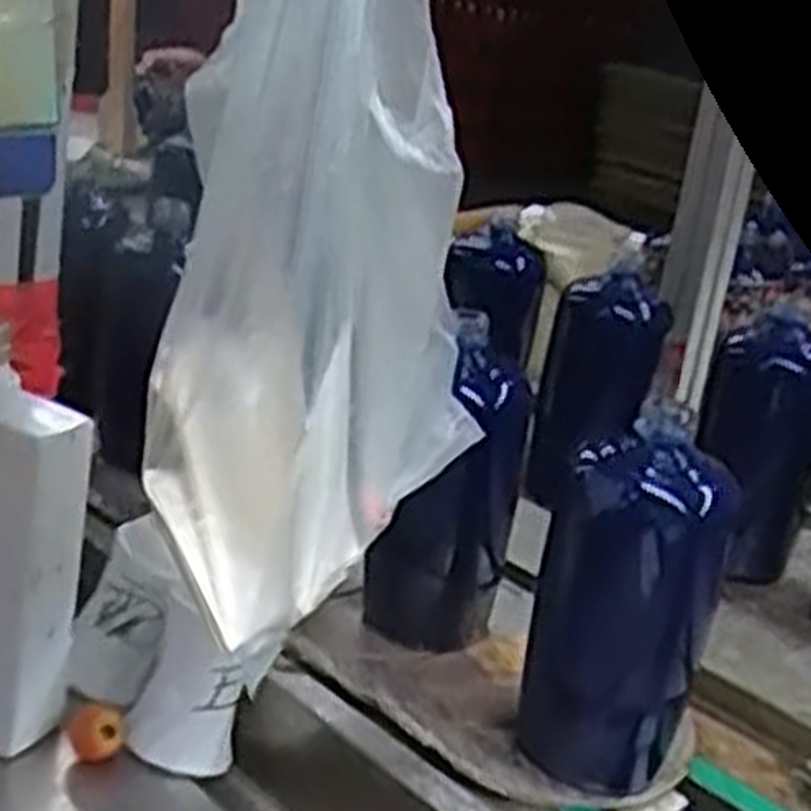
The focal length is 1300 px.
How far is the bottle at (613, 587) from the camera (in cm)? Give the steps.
Opposite edges: (664, 423), (583, 791)
True span ~ 18.4 cm
Span in the image = sqrt((664 - 583)**2 + (791 - 423)**2) = 377 px
Distance from the camera = focal length * true span / span in the image = 1300 * 18.4 / 377 = 63.4 cm
